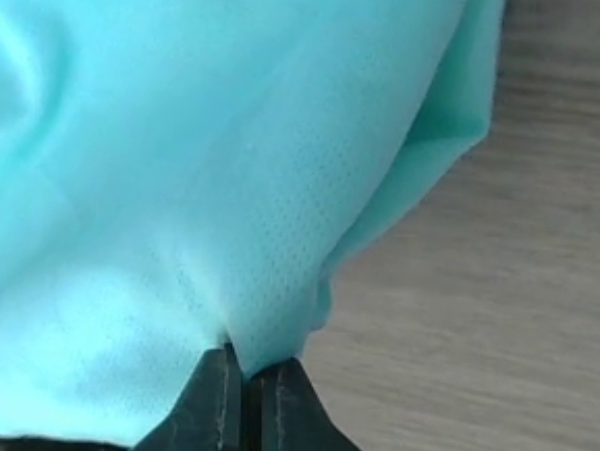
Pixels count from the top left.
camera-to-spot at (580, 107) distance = 185 mm
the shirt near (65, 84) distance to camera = 213 mm
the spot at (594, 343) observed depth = 206 mm
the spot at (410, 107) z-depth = 158 mm
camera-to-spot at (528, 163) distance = 194 mm
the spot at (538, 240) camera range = 201 mm
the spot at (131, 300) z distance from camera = 161 mm
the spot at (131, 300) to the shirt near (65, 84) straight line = 79 mm
